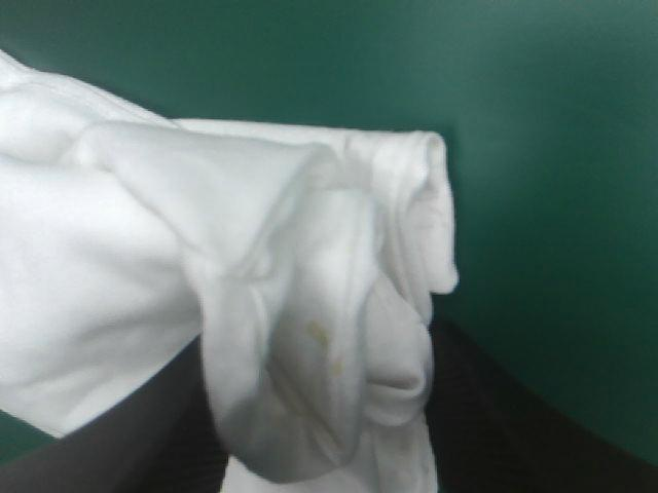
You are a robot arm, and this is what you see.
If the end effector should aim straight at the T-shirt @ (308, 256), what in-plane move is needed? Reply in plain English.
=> 0.2 inches left and 1.2 inches up to line up with the T-shirt @ (308, 256).
